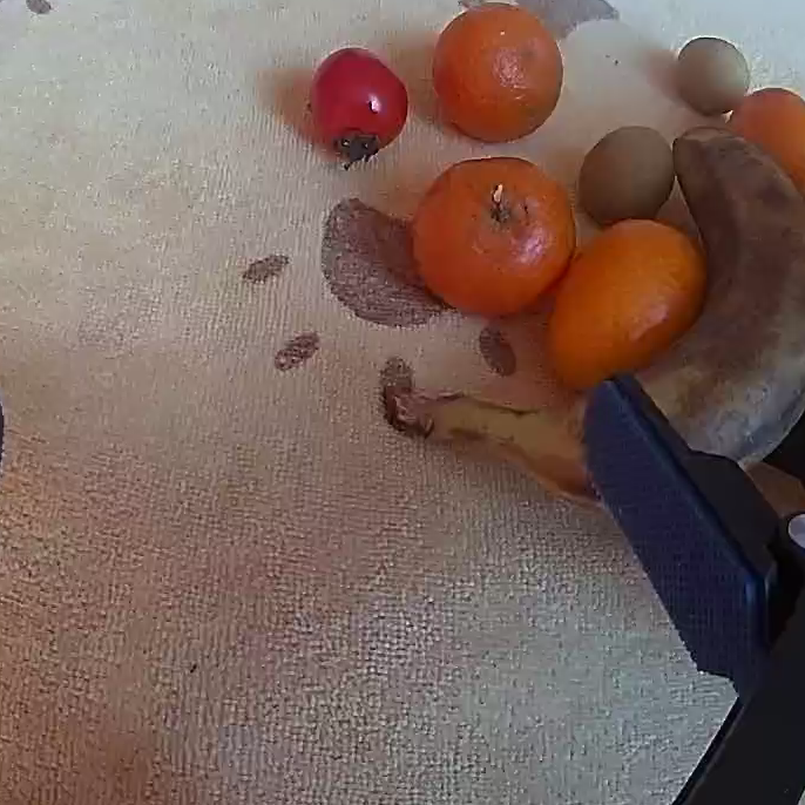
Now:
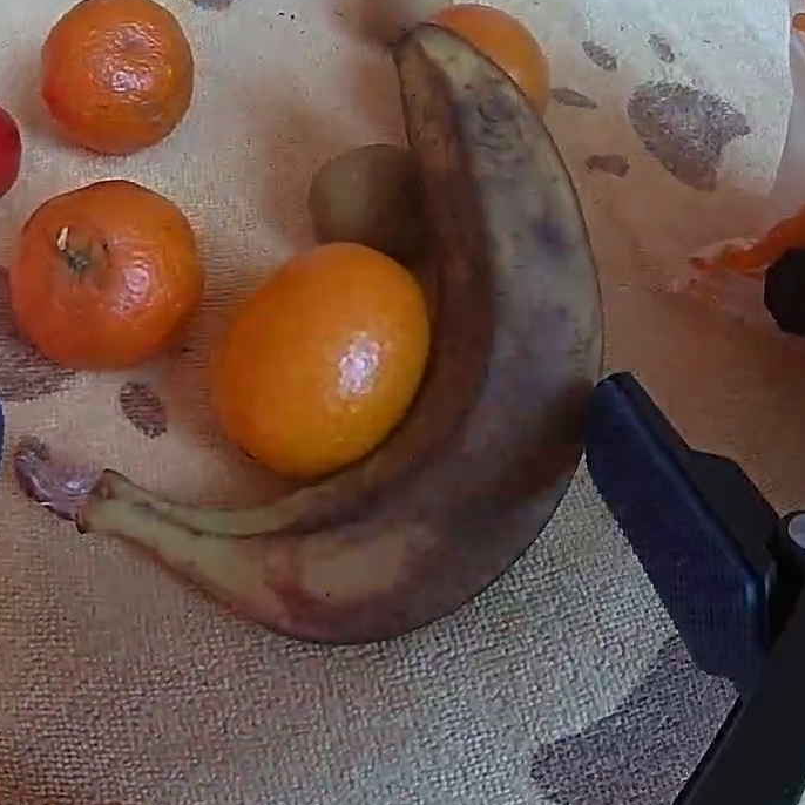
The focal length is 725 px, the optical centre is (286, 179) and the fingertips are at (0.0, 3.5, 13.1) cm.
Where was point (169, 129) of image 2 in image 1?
[532, 130]
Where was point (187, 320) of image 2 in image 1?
[554, 284]
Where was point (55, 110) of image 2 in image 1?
[444, 90]
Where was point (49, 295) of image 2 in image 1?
[470, 238]
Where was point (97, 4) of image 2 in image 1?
[499, 12]
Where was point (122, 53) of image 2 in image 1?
[522, 58]
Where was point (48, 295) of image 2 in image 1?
[468, 238]
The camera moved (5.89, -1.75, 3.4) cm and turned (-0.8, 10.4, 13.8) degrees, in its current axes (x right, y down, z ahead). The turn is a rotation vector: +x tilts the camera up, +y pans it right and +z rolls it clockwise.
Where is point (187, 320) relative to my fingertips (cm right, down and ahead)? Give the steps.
Same point in image 1: (554, 284)
Lens distortion: too large to triangulate
Estimated depth ≈ 14.1 cm
Right of the camera = (x − centre x) × depth ÷ focal length = (187 − 286) × 14.1 ÷ 725 = -1.9 cm
Down from the camera = (y − centre y) × depth ÷ focal length = (320 − 179) × 14.1 ÷ 725 = 2.7 cm
From the fingertips = (right, down, depth) − fingertips = (-1.9, 2.7, 14.1) − (0.0, 3.5, 13.1) = (-1.9, -0.8, 1.0) cm
Is that point where the fingertips would close? maybe
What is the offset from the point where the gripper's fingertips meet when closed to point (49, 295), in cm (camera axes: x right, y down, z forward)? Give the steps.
Same point in image 1: (470, 238)
Lens distortion: small
Corrected for the turn = (470, 238) rotated by (0.8, -10.4, -13.8) degrees = (343, 198)
Parallax in x = 343 − 49 = 294 px
Pixels from centre = 343 − 286 = 57 px
Depth = (focal length × move right − pixels from centre × move ahead) ÷ parallax = (725 × 5.89 − 57 × 3.4) ÷ 294 = (4270.25 − 193.8) ÷ 294 = 4076.45 ÷ 294 = 13.9 cm
Right of the camera ≈ -4.7 cm
Down from the camera ≈ 2.3 cm
From the fingertips = (right, down, depth) − fingertips = (-4.7, 2.3, 13.9) − (0.0, 3.5, 13.1) = (-4.7, -1.2, 0.8) cm
Is that point where the fingertips would close? maybe
